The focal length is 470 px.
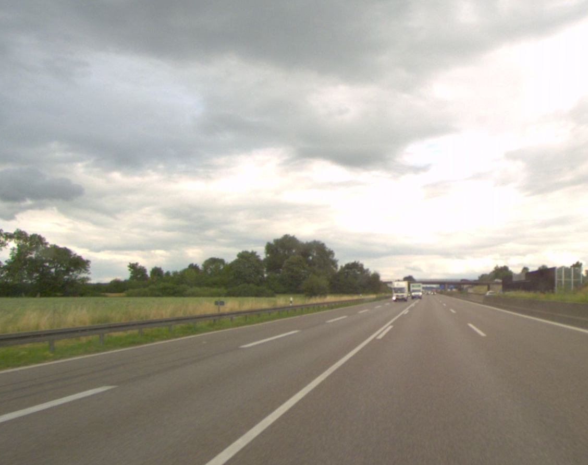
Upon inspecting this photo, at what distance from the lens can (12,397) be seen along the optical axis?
31.3 ft

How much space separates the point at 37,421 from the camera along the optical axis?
7.50 m

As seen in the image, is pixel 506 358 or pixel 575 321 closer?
pixel 506 358

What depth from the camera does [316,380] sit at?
29.4 feet

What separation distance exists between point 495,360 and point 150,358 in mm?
9266

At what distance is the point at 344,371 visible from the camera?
9858mm

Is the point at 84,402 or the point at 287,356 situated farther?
the point at 287,356

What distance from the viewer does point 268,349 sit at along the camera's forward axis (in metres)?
14.8

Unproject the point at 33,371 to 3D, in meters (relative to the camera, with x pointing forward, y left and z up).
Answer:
(12.66, 5.75, -3.32)

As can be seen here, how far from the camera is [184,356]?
14.1 m

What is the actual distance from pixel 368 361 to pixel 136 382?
188 inches

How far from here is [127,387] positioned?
979 cm

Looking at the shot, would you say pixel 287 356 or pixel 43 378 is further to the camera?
pixel 287 356

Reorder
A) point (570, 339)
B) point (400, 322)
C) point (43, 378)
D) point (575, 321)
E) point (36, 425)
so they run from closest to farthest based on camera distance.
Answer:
1. point (36, 425)
2. point (43, 378)
3. point (570, 339)
4. point (575, 321)
5. point (400, 322)

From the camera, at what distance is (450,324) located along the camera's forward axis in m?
21.1

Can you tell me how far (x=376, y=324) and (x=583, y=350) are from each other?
42.9ft

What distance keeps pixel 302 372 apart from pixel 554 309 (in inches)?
652

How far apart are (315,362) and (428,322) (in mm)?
13518

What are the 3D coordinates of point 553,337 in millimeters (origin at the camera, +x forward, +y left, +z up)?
(13629, -8363, -3296)

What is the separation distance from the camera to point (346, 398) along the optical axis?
7266 millimetres

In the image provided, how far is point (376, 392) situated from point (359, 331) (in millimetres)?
12131

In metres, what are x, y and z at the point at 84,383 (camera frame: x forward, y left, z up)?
(10.52, 3.94, -3.05)

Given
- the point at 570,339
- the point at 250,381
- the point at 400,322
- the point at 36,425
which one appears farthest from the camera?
the point at 400,322
